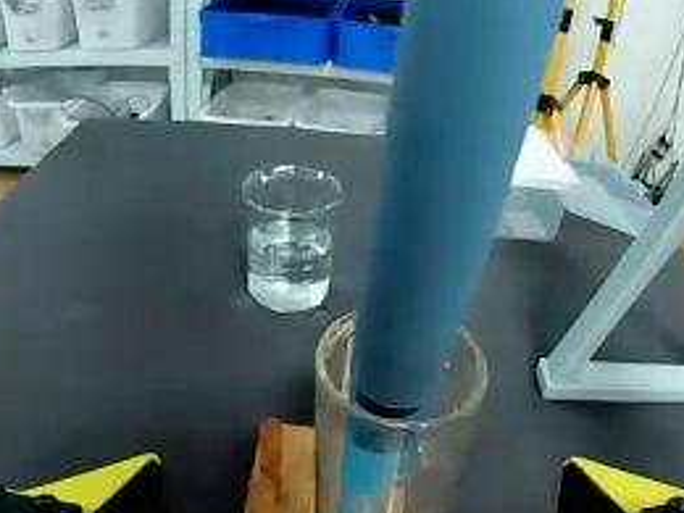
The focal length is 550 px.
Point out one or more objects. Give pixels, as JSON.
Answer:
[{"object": "test tube", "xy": [388, 498]}]

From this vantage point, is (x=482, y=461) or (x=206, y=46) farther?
(x=206, y=46)

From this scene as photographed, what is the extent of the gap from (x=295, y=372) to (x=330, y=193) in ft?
0.390

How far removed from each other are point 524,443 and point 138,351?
0.247m

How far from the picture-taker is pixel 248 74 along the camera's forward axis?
2.108 metres

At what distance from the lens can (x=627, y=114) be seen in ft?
7.318

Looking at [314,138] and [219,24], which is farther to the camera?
[219,24]

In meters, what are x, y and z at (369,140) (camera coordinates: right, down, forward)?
(0.032, -0.136, 0.645)

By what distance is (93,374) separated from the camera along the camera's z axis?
317mm

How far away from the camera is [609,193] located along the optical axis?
0.532m

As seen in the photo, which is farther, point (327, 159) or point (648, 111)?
point (648, 111)

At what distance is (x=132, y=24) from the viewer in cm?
165.2

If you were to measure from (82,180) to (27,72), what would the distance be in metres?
2.003

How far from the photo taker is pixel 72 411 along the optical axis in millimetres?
292

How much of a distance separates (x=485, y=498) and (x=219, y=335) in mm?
196

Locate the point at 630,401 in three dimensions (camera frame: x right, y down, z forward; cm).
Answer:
(19.3, 9.7, 32.9)

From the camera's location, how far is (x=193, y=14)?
1626 mm

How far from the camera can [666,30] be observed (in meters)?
1.994
